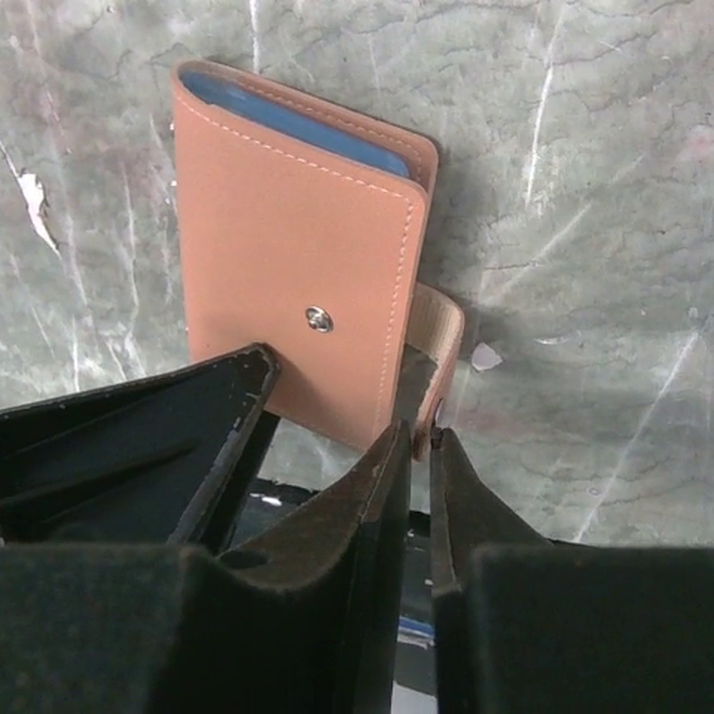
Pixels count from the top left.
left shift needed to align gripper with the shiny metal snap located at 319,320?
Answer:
Yes
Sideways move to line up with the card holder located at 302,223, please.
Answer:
3.0 centimeters left, approximately.
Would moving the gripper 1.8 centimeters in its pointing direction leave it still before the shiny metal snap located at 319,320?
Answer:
Yes
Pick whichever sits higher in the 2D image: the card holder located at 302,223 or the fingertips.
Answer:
In the 2D image, the card holder located at 302,223 appears higher than the fingertips.
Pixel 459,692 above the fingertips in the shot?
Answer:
No.
